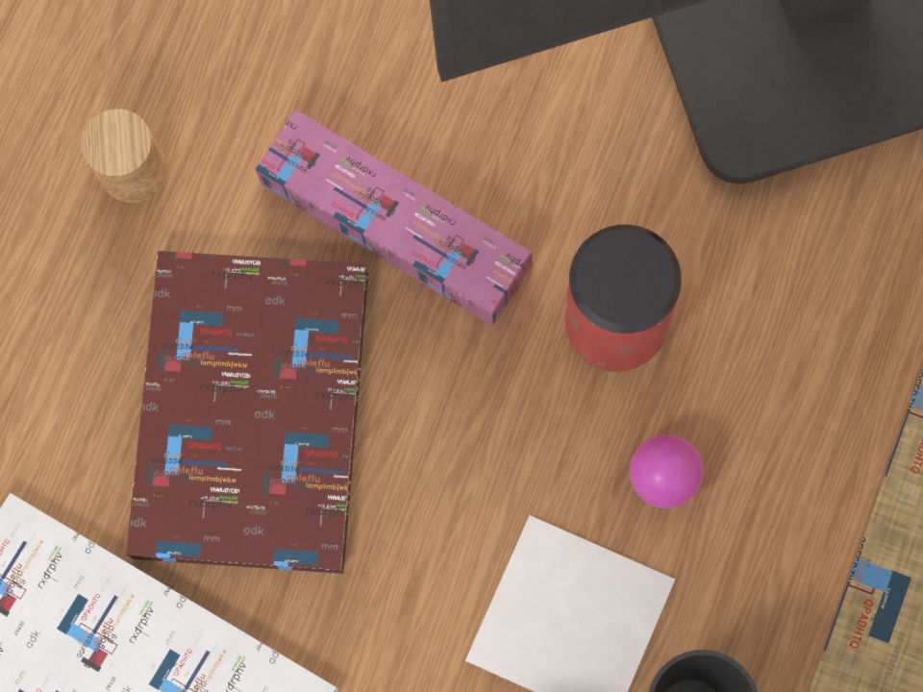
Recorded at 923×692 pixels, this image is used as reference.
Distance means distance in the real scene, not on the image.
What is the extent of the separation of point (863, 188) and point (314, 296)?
36.3cm

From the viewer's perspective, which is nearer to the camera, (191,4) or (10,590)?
(10,590)

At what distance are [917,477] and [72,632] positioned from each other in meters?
0.961

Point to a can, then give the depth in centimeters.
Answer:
[621, 297], 122.0 centimeters

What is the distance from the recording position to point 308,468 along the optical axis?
4.275 ft

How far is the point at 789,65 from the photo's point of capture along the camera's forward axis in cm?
136.4

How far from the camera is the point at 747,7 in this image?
1373mm

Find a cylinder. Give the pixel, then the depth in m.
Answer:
(124, 155), 1.311 m

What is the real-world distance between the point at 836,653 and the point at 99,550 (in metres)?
0.876

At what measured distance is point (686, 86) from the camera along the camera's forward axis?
1363 millimetres

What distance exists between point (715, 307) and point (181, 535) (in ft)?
1.214

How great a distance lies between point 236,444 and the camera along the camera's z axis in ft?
4.289

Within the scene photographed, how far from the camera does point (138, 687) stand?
50.32 inches

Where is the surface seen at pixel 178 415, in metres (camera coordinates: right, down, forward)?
(-0.178, 0.044, 1.312)

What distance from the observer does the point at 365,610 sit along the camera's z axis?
130.7 centimetres

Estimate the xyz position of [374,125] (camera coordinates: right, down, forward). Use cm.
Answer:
(-5.7, -14.5, 137.4)

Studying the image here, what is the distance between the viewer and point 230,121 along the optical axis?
1.377 m

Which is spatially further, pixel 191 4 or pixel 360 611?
pixel 191 4
